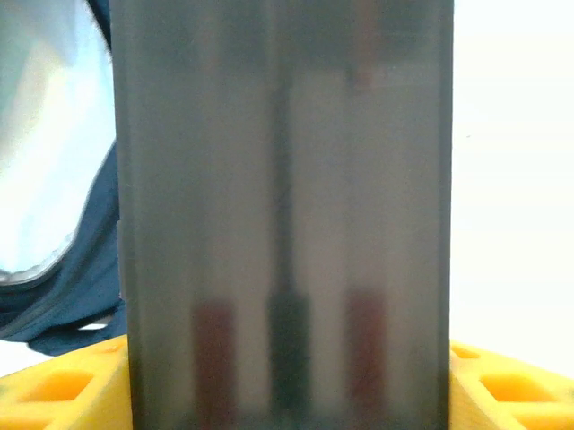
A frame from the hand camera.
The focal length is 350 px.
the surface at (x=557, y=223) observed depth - 0.188 meters
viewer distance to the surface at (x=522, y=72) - 0.186 meters
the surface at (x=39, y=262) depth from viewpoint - 0.294 meters
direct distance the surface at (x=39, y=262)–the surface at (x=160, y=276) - 0.294 meters
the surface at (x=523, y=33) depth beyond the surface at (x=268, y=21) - 0.121 meters
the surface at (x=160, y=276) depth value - 0.068 meters
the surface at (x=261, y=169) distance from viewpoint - 0.066 meters
